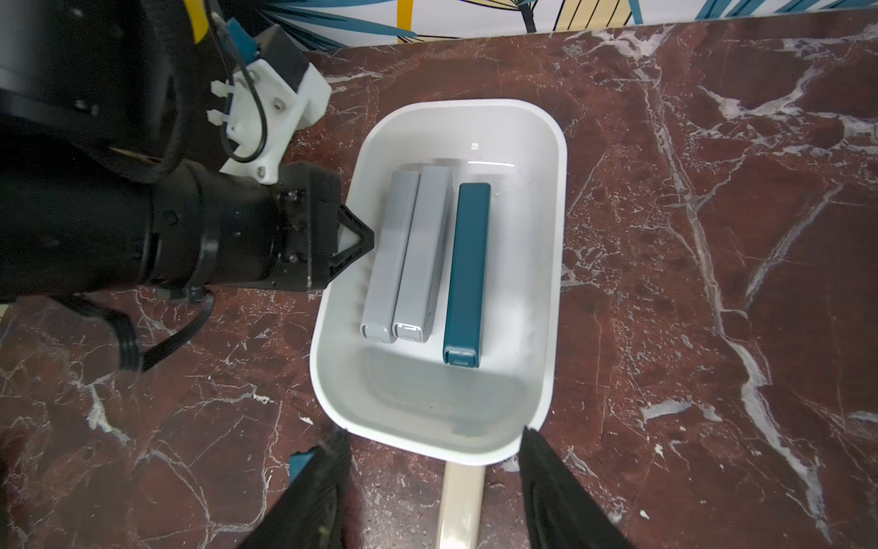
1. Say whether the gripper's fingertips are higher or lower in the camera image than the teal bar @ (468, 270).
lower
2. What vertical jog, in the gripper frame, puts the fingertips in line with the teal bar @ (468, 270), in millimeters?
21 millimeters down
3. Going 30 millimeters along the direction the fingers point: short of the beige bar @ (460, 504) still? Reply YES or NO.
YES
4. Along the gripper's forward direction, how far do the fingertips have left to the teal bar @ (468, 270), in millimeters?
about 156 millimeters
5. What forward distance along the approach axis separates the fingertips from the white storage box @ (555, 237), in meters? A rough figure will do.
about 0.13 meters
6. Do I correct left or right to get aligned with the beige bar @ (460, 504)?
right
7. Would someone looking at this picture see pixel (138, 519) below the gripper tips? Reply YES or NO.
YES
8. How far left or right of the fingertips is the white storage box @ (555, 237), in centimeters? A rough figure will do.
8 centimeters right
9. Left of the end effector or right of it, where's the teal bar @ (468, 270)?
right
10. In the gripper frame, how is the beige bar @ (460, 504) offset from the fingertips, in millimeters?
18 millimeters right, 132 millimeters down and 56 millimeters forward
